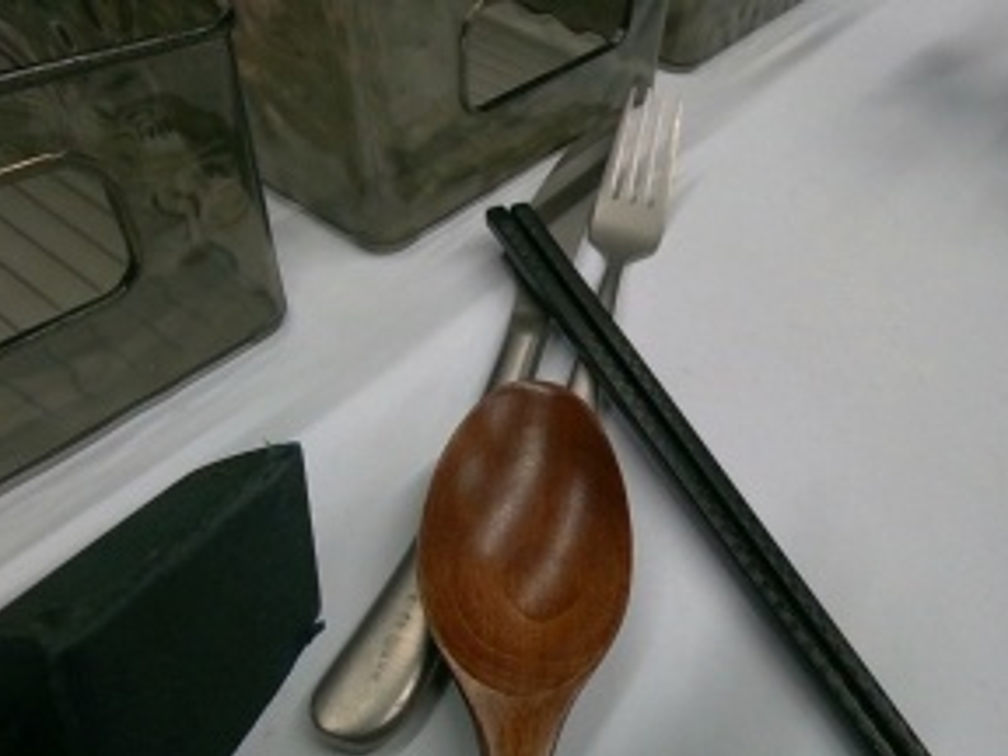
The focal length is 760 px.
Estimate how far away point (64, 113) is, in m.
0.129
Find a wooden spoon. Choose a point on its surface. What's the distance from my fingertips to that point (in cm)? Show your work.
Where the fingertips would meet: at (680, 470), depth ≈ 11.4 cm
Wooden spoon: at (526, 523), depth ≈ 14.9 cm
Forward = object depth - fingertip depth = 14.9 - 11.4 = 3.5 cm
Right of the fingertips ≈ -2.7 cm
Down from the fingertips ≈ 1.3 cm
Total distance = √(forward² + right² + down²) = √(3.5² + (-2.7)² + 1.3²) = 4.6 cm
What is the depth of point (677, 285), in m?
0.233
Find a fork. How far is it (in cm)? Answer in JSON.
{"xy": [628, 218], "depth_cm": 24.7}
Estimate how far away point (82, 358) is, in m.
0.155
